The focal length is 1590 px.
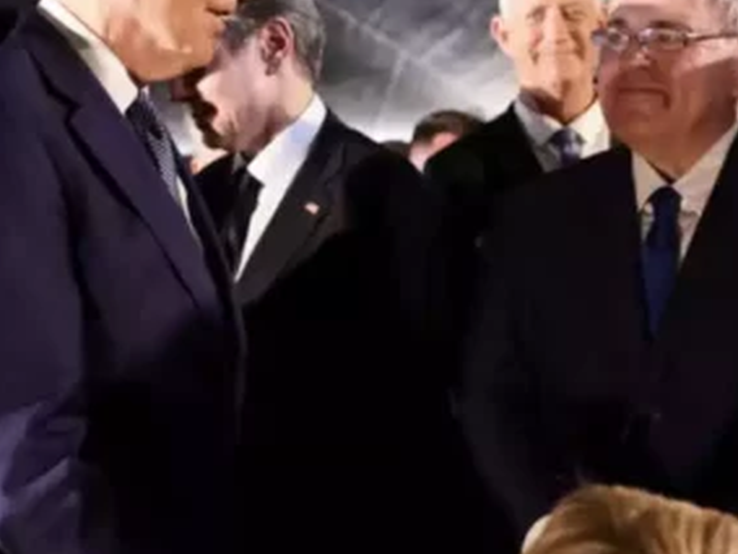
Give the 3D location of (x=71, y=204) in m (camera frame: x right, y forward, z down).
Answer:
(-0.26, 1.38, -0.06)

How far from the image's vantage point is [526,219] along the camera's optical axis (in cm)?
201

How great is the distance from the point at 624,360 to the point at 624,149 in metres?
0.29

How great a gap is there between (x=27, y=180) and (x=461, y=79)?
5.33 metres

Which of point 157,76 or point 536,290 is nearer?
point 157,76

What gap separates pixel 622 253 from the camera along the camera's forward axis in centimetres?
191

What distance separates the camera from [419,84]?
662 cm

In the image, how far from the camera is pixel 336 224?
217cm

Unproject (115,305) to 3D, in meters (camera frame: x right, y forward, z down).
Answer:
(-0.22, 1.39, 0.03)

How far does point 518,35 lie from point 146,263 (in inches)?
61.2

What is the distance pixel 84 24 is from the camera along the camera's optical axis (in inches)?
57.0

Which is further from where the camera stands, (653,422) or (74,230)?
(653,422)

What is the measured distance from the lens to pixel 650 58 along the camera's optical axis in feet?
6.37

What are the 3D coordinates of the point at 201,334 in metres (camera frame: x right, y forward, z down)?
(-0.15, 1.44, 0.05)

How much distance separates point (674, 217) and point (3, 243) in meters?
0.93

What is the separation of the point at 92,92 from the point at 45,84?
4 centimetres

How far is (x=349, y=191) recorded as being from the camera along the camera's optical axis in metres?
2.18

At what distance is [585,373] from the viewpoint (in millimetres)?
1889

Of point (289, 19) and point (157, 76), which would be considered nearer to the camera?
point (157, 76)

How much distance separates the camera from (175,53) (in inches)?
57.5

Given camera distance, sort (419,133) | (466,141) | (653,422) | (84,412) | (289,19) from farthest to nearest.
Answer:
1. (419,133)
2. (466,141)
3. (289,19)
4. (653,422)
5. (84,412)

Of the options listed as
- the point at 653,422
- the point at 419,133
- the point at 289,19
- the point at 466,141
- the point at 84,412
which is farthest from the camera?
the point at 419,133

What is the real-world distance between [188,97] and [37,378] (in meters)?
1.08
